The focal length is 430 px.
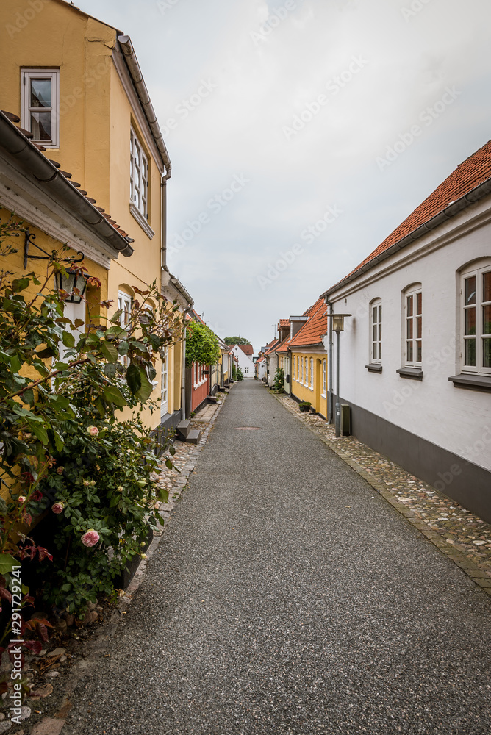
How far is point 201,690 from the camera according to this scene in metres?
2.42

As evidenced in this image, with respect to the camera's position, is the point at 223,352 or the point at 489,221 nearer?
the point at 489,221

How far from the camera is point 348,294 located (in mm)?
11562

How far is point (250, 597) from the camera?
3.42 meters

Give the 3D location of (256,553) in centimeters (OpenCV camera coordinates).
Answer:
(11, 184, 425)

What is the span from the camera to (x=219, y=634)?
9.64ft

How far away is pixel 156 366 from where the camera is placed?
881 cm

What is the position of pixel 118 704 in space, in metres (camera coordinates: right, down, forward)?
(-0.68, 1.81, 2.31)

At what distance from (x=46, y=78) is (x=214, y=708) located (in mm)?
6785

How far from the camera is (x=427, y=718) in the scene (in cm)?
225

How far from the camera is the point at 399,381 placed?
308 inches

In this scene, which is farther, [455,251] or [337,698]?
[455,251]

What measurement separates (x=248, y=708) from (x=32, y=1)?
761 centimetres

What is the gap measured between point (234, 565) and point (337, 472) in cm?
398

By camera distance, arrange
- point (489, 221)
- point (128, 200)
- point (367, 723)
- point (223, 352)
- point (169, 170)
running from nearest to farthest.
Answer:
point (367, 723)
point (489, 221)
point (128, 200)
point (169, 170)
point (223, 352)

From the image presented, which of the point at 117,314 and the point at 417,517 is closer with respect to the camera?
the point at 117,314

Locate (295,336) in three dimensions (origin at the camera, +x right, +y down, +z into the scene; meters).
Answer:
(2.82, -1.75, 24.08)

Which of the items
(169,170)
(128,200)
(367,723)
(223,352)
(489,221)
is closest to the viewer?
(367,723)

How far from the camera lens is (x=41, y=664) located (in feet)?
8.38

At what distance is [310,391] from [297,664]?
50.4 feet

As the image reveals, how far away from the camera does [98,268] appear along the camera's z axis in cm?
494

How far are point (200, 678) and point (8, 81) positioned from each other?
22.0 ft

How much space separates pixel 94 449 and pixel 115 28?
5.36 meters
